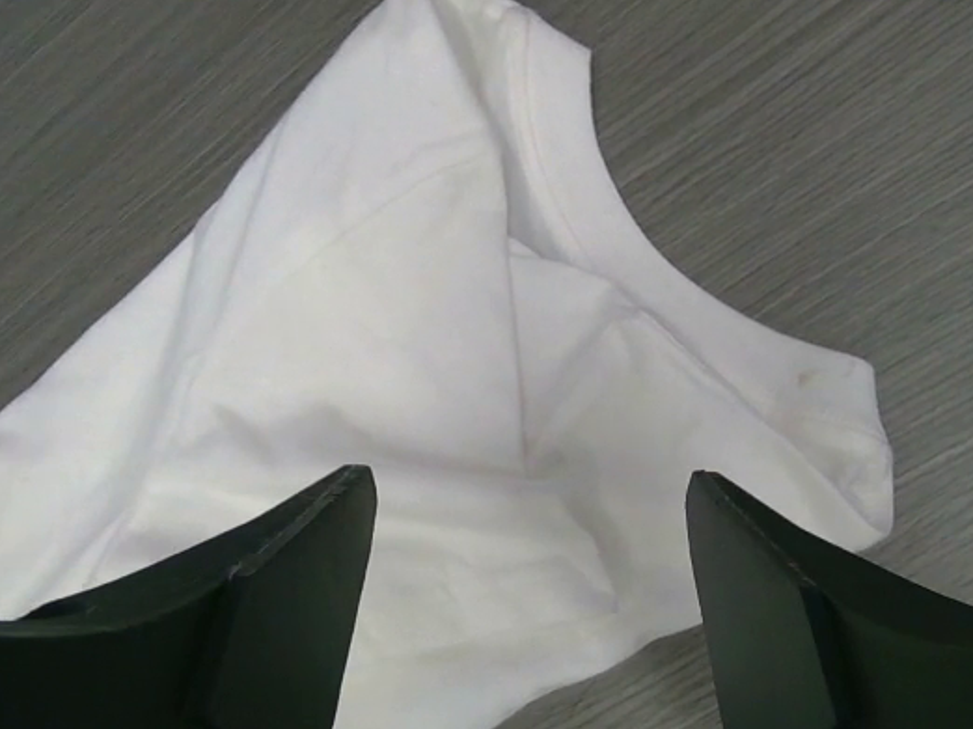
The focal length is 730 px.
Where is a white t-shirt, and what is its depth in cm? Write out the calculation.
Location: (422, 293)
Endpoints: (174, 250), (614, 665)
Size in pixels = sqrt((614 - 174)^2 + (665 - 250)^2) = 605 px
Physical size: about 24.0 cm
Distance from the camera = focal length * physical size / size in pixels = 730 * 24.0 / 605 = 29.0 cm
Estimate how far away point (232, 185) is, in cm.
29.4
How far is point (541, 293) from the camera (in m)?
0.259
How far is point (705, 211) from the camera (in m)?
0.248
